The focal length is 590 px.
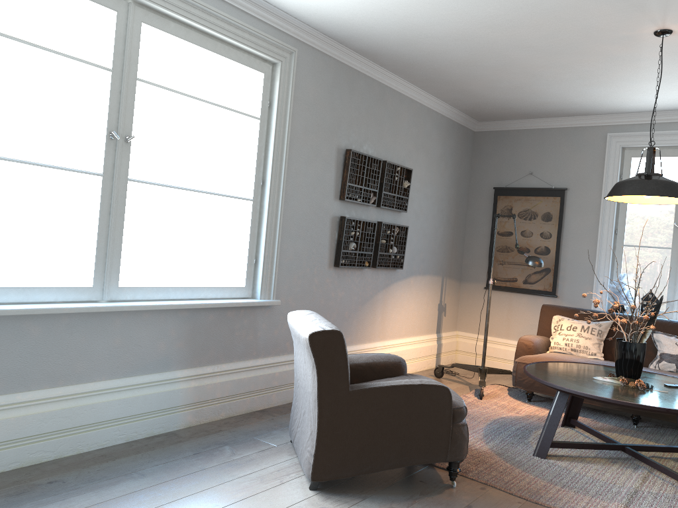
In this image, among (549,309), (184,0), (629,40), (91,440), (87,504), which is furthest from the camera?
(549,309)

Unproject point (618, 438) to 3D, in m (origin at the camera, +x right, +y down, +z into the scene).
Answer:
(1.98, 1.34, 4.16)

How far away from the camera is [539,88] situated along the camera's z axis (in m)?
5.17

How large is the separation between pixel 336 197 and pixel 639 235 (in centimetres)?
311

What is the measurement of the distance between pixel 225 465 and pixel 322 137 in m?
2.52

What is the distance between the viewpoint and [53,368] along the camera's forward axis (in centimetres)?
295

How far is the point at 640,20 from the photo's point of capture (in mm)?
3589

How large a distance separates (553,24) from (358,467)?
296cm

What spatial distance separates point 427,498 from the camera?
2875mm

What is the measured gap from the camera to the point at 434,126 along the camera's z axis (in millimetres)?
5938

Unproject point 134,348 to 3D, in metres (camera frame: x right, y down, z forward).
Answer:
(-1.16, 0.55, 3.31)

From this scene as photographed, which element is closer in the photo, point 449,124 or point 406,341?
point 406,341

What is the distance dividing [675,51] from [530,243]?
2.57 m

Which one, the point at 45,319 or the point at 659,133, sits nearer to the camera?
the point at 45,319

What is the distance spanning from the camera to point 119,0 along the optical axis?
312 centimetres

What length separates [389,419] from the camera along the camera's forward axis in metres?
2.88

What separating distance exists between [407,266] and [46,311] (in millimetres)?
3567

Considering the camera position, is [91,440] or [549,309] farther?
[549,309]

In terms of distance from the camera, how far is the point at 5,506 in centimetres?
242

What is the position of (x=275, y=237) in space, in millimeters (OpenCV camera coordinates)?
(-451, -92, 4143)

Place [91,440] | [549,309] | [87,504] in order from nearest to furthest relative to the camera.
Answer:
[87,504]
[91,440]
[549,309]

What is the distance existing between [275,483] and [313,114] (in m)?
2.66

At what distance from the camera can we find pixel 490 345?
6455mm
